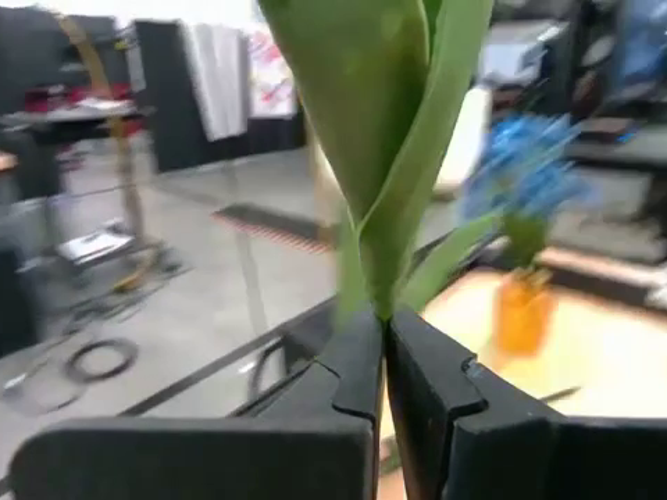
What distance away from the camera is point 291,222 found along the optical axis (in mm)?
3752

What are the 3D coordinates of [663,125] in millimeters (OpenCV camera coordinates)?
(1031, -389, 1381)

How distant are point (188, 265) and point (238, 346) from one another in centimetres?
105.8

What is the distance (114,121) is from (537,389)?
108.19 inches

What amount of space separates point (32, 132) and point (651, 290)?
2886mm

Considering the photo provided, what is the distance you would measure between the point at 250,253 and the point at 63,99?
1426 millimetres

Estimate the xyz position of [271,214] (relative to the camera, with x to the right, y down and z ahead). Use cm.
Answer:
(-54.2, -31.0, 396.6)

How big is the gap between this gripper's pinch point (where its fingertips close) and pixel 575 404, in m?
0.48

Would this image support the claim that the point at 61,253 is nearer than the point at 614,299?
No

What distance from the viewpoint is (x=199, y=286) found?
2702 mm

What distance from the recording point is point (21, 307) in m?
2.07

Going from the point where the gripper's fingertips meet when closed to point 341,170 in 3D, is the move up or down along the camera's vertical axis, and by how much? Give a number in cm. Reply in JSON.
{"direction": "up", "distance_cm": 3.6}

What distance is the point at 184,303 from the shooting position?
2.50 m

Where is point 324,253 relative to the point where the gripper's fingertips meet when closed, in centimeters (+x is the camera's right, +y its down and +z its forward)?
(-7.4, 0.4, 301.5)

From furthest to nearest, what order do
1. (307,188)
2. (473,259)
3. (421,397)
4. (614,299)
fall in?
1. (307,188)
2. (473,259)
3. (614,299)
4. (421,397)

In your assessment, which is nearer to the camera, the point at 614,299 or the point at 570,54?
the point at 614,299

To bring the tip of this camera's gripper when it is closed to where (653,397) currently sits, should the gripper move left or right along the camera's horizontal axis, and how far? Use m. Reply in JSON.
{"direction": "right", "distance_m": 0.346}

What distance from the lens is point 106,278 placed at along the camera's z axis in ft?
9.14

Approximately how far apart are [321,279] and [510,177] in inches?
91.57

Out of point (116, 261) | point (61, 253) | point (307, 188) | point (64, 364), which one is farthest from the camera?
point (307, 188)

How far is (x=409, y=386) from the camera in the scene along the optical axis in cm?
8.1

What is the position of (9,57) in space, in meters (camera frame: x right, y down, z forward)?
(-1.634, -0.969, 2.276)

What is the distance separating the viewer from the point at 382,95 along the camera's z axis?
8.4 centimetres

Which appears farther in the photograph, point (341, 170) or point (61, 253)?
point (61, 253)

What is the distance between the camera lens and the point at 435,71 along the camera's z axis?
0.09 metres

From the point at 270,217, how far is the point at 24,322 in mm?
2097

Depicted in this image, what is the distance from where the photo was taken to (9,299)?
2025mm
